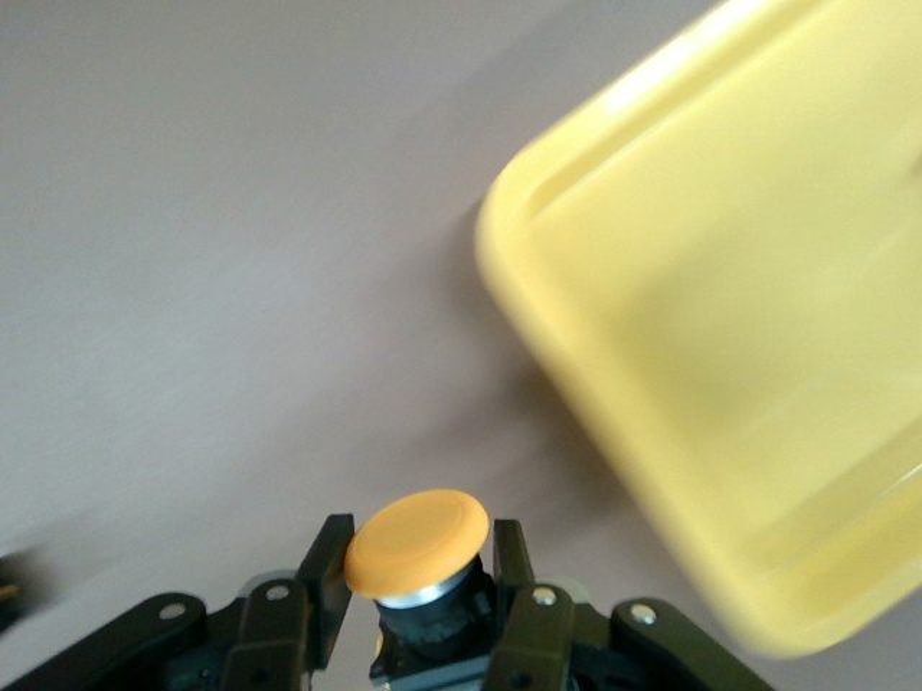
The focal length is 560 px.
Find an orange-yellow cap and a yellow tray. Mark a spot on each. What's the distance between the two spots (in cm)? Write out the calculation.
Orange-yellow cap: at (427, 536), depth ≈ 14.1 cm
Yellow tray: at (699, 251), depth ≈ 25.3 cm
Offset across the image ≈ 14.8 cm
Depth offset = 25.3 - 14.1 = 11.2 cm
Total distance = √(offset across the image² + depth offset²) = √(14.8² + 11.2²) = 18.6 cm
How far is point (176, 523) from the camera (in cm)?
24.9
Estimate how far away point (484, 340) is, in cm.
25.0
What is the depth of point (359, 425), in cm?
25.1
